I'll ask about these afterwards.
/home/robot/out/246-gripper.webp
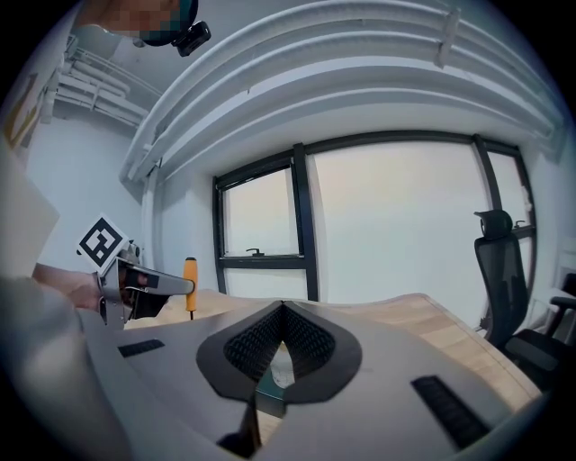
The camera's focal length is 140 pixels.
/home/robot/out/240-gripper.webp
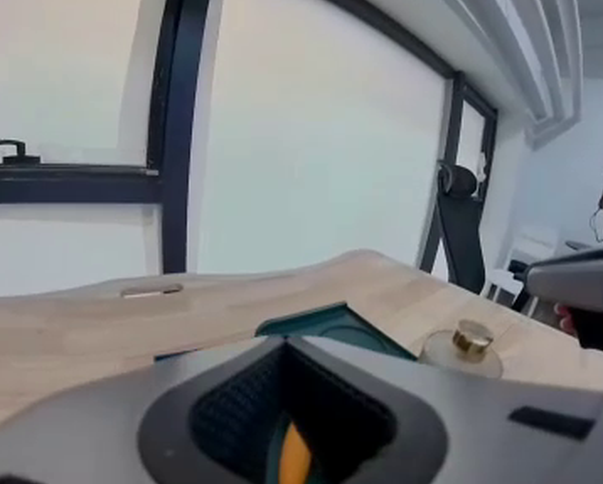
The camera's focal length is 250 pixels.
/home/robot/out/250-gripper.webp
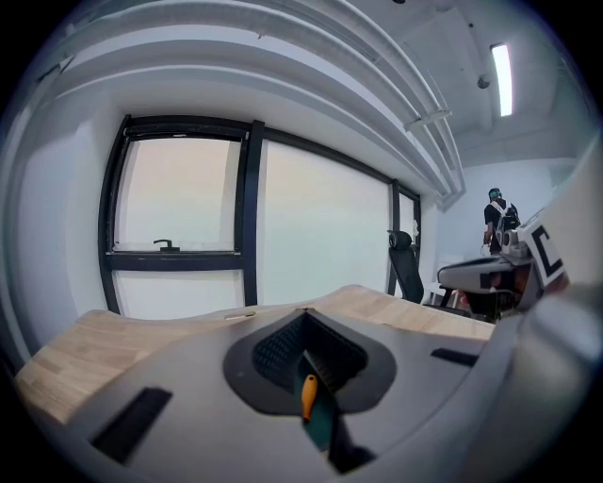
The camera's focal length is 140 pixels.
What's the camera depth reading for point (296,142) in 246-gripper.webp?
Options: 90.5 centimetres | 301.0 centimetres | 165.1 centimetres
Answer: 90.5 centimetres
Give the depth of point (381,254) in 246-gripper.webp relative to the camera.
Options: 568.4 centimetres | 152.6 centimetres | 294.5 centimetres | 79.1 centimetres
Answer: 79.1 centimetres
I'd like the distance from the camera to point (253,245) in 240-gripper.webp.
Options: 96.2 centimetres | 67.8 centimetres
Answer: 96.2 centimetres
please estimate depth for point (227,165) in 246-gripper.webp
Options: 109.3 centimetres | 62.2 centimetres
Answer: 109.3 centimetres
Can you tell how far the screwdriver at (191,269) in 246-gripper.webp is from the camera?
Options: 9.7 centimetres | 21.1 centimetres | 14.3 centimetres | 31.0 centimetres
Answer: 21.1 centimetres
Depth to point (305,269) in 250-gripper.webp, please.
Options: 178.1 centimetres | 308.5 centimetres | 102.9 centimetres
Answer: 102.9 centimetres
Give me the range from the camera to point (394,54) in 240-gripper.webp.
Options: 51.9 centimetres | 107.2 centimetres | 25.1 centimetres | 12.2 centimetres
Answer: 107.2 centimetres
